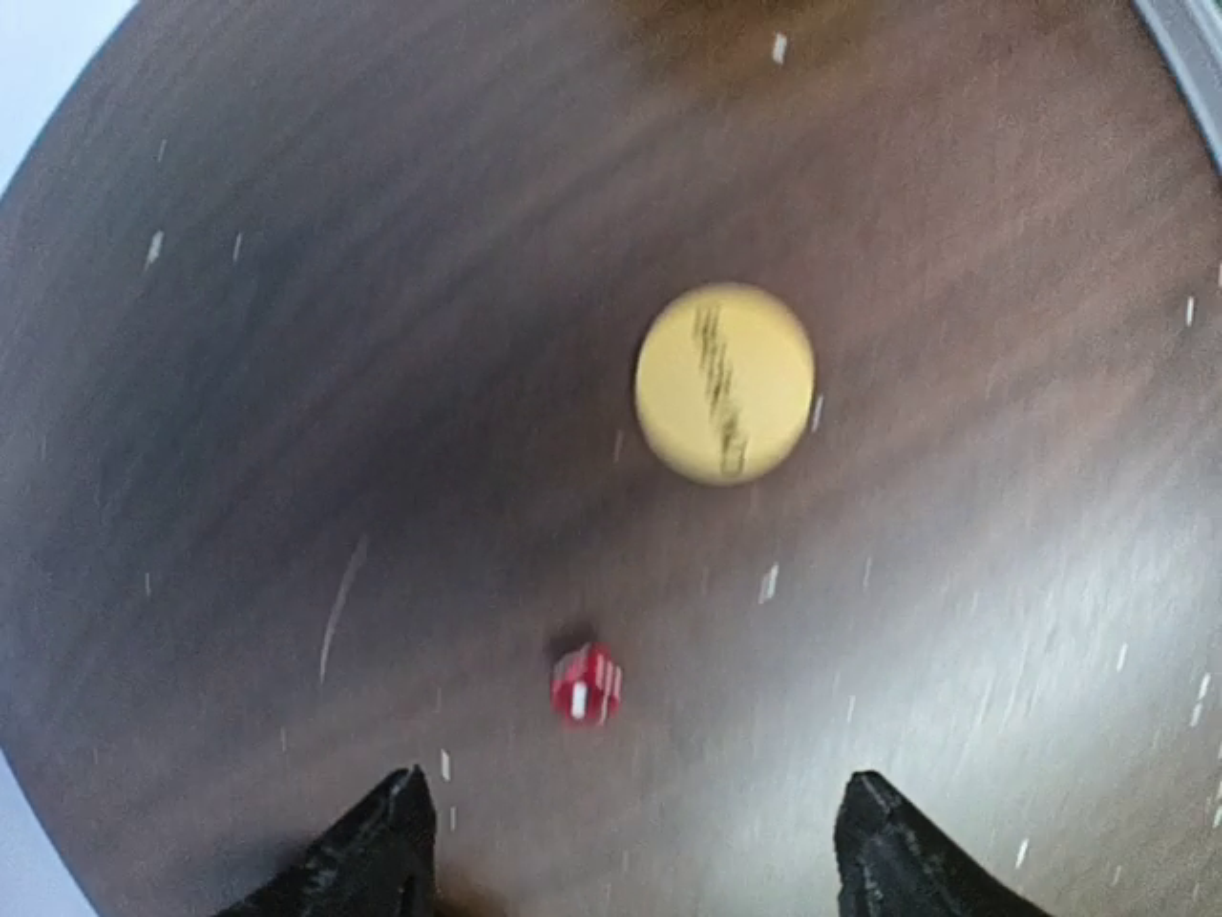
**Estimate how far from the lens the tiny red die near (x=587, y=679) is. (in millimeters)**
173 millimeters.

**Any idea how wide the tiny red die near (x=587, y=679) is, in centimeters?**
2.0 centimeters.

